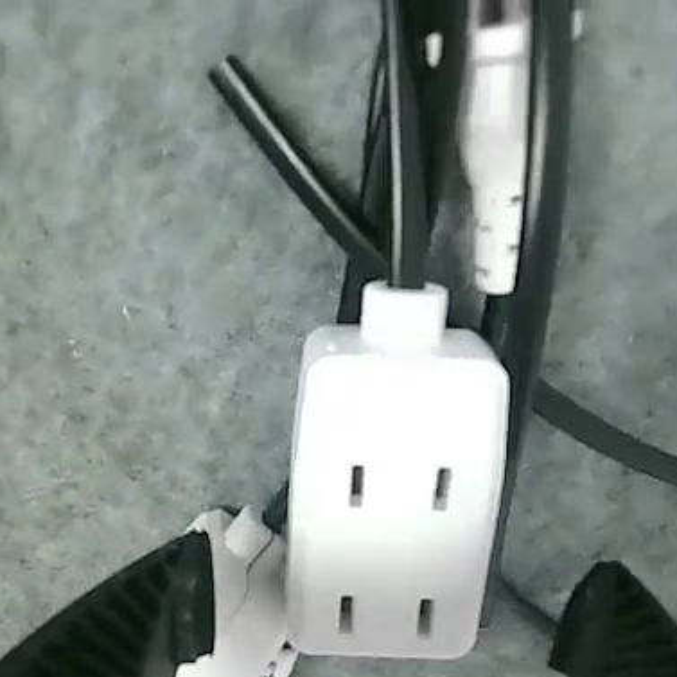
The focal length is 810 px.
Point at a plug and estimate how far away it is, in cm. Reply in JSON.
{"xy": [404, 395], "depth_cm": 11.2}
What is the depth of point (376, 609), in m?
0.124
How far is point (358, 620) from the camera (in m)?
0.125
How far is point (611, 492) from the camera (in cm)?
16.0
